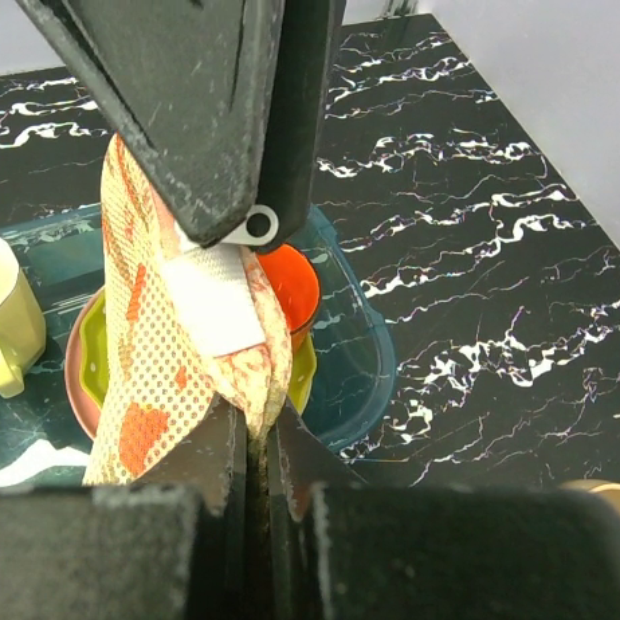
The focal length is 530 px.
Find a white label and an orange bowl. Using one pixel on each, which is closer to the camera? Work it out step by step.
White label: at (215, 299), depth ~ 10.8 cm
Orange bowl: at (293, 285), depth ~ 40.6 cm
Depths: 10.8 < 40.6
Answer: white label
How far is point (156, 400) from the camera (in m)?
0.161
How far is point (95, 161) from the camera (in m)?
0.560
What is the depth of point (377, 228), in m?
0.561
